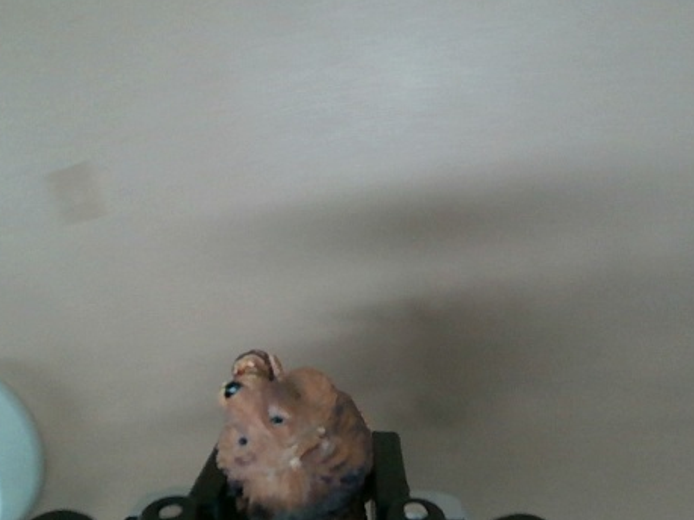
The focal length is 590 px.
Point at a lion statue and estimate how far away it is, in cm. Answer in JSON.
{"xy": [297, 448], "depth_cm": 12.3}
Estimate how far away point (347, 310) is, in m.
0.303
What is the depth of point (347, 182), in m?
0.291
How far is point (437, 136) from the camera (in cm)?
28.3
